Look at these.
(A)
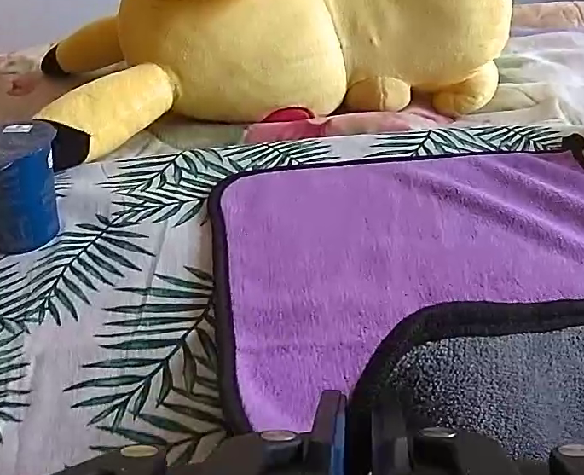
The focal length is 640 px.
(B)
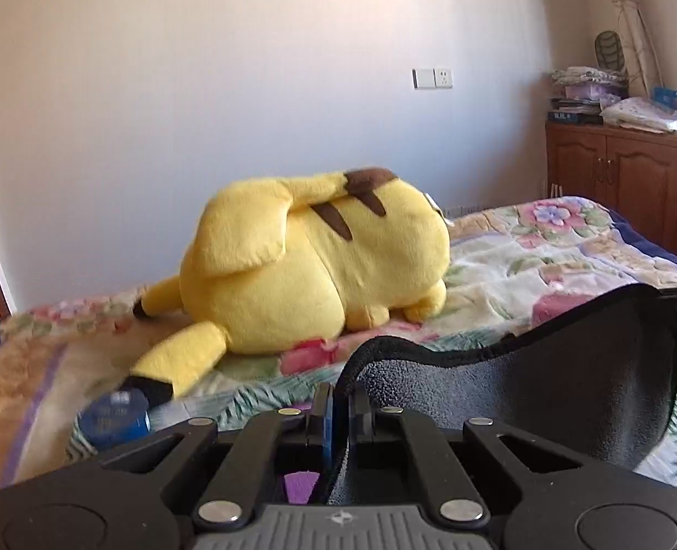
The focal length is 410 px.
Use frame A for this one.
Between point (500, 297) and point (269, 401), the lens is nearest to point (269, 401).
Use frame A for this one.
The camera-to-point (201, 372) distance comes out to 27.6 cm.
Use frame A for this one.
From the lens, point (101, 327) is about 30.5 cm away.
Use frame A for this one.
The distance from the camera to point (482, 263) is 33.0 cm.
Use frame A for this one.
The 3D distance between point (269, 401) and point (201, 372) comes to 4.1 cm.
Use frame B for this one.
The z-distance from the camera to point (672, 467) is 21.9 cm.
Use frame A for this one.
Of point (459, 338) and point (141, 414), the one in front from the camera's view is point (459, 338).
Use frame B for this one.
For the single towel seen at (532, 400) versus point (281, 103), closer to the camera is the single towel seen at (532, 400).
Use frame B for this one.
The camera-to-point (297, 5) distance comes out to 123.3 cm.
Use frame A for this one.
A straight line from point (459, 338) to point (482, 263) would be 19.4 cm long.
